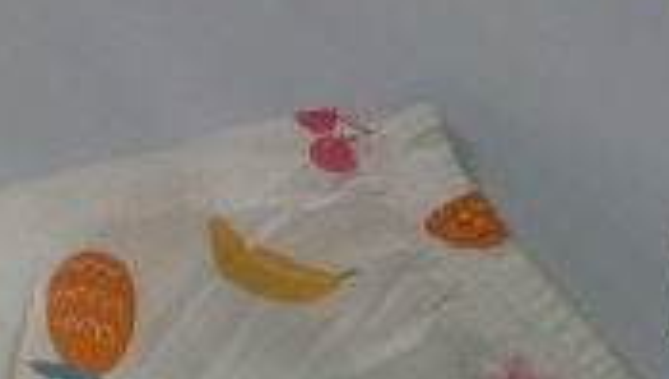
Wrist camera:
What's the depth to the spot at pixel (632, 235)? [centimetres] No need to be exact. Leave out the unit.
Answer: 24
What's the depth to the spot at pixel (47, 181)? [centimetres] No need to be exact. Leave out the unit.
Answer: 24
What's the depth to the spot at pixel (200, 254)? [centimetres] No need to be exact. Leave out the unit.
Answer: 22
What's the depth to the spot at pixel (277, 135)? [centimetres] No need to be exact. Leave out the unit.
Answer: 24
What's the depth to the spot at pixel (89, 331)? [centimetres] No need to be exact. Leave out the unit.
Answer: 22
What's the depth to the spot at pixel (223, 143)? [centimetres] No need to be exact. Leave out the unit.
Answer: 24
